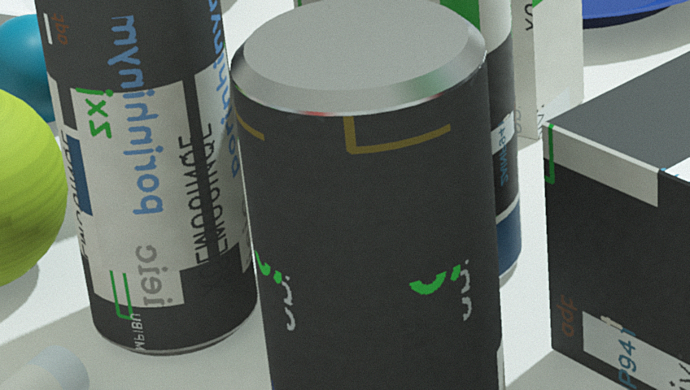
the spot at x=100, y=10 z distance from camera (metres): 0.523
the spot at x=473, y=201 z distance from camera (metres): 0.484
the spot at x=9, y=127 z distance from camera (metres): 0.600
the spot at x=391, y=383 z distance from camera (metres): 0.495
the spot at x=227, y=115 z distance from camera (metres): 0.560
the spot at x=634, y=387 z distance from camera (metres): 0.543
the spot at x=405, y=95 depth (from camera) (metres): 0.458
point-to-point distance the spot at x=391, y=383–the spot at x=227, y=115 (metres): 0.109
